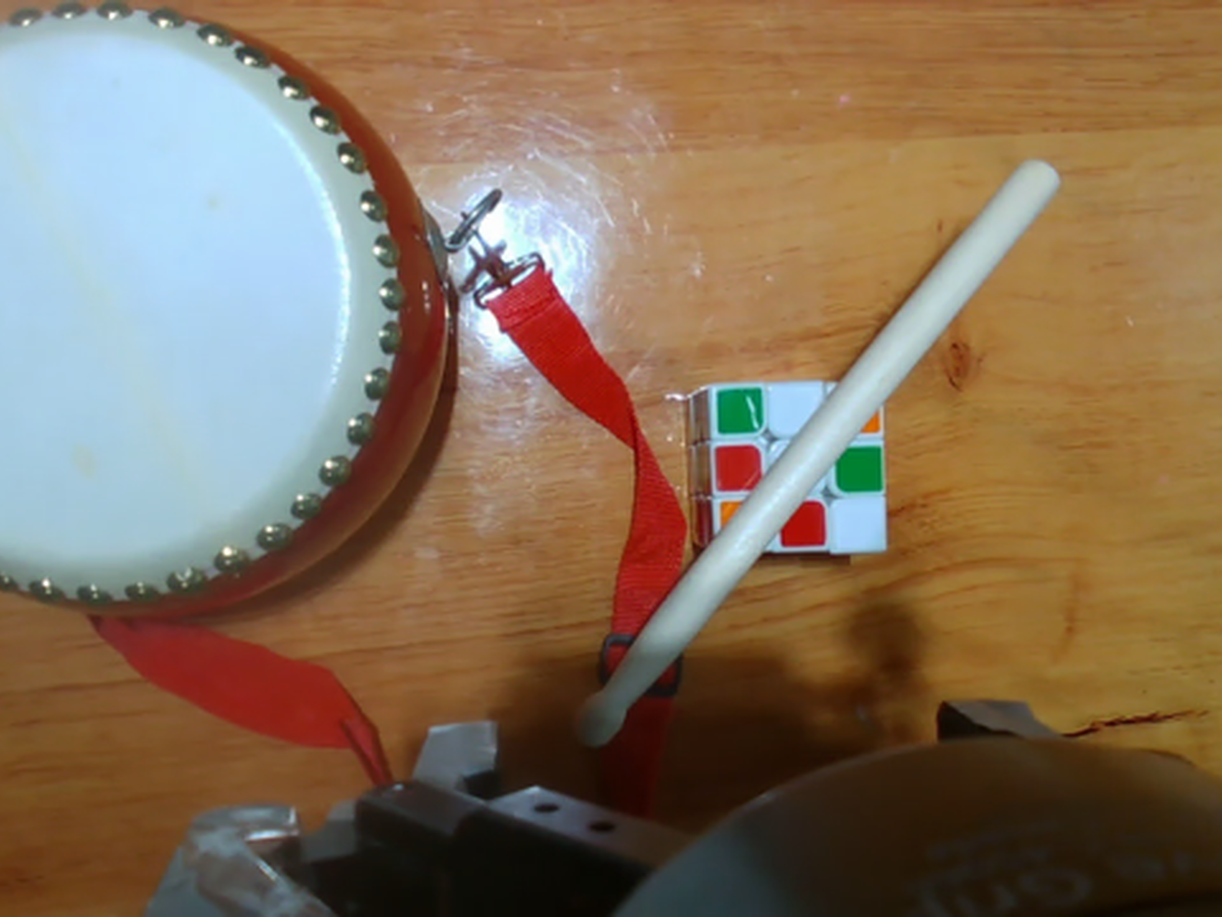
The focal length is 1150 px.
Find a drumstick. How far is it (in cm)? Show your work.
Pixel: (961, 271)
Endpoints: (581, 737), (1048, 165)
Span in pixels = √((1048 − 581)² + (737 − 165)²) = 738 px
True span ≈ 23.7 cm
Distance from the camera = focal length × true span / span in pixels = 1150 × 23.7 / 738 = 36.9 cm
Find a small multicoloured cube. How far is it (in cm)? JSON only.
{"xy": [744, 416], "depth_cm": 36.8}
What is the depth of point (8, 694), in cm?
42.7
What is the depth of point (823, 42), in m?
0.420
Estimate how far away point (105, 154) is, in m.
0.308
